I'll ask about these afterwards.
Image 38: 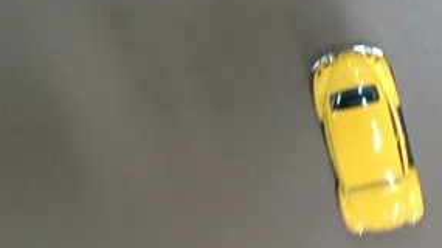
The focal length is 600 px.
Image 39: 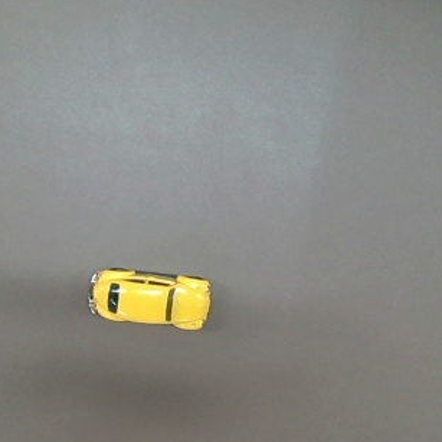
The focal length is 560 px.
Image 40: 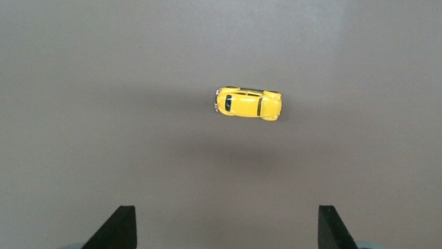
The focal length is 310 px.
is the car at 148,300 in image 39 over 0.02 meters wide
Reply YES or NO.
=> YES
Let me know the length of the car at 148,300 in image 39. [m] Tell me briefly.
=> 0.108 meters or so.
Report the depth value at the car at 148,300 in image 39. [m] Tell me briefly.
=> Depth: 0.484 meters.
